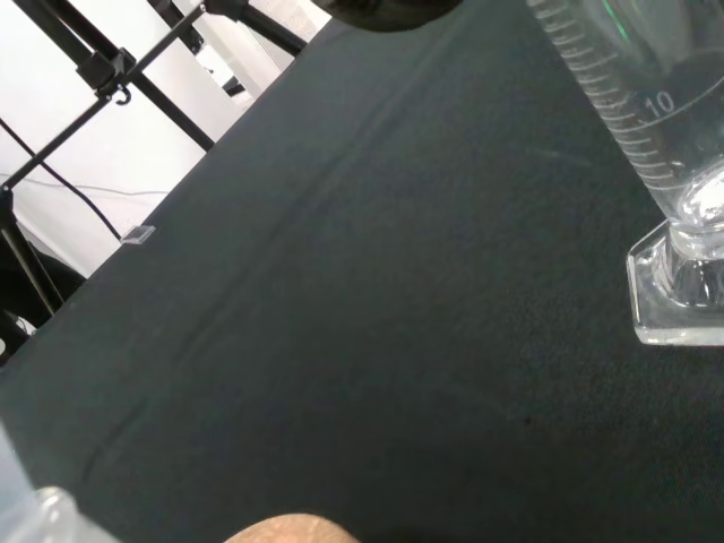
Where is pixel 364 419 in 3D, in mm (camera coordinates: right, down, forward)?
(0, 52, 244)

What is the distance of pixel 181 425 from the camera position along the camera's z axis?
1.036ft

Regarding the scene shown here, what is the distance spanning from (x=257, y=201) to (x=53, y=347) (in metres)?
0.184

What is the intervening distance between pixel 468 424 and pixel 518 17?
290 millimetres

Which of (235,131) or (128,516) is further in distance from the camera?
(235,131)

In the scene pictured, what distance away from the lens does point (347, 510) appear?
218 millimetres

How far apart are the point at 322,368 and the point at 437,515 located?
0.097 m

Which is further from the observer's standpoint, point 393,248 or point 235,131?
point 235,131

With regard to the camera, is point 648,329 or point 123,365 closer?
point 648,329

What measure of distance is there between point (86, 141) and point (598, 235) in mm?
2306

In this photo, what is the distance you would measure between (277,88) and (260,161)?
0.484ft

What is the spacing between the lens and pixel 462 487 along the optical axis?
0.199 m

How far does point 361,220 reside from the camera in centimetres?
35.3

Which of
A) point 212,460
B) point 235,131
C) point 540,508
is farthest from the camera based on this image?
point 235,131

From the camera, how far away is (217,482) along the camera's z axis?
0.269 m

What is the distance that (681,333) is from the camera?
0.625ft

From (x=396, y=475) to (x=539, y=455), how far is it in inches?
1.88

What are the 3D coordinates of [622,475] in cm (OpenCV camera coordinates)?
(6.4, 5.0, 17.2)

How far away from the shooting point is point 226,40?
9.309ft

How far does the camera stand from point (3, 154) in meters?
2.138

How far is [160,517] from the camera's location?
276 millimetres

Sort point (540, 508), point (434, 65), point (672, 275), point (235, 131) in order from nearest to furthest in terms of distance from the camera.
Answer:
point (540, 508)
point (672, 275)
point (434, 65)
point (235, 131)

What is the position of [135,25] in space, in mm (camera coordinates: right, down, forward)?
(-785, -846, 2382)
